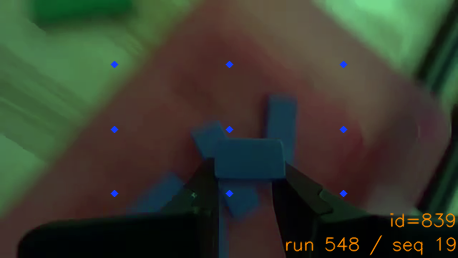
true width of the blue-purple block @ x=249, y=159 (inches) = 0.5
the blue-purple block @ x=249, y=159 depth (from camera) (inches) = 3.1
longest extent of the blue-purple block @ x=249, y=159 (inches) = 0.9
